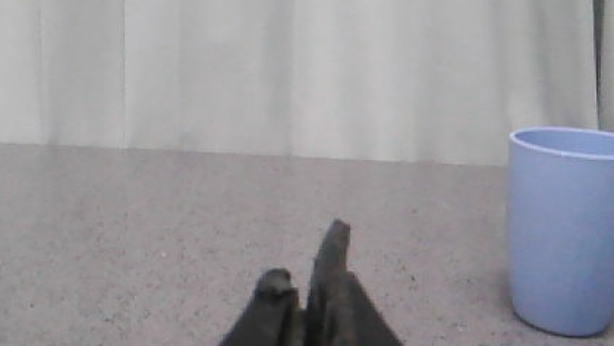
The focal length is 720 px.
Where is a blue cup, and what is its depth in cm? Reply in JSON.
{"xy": [581, 182], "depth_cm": 37.5}
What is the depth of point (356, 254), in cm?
51.6
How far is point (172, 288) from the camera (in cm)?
44.5
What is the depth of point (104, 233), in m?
0.536
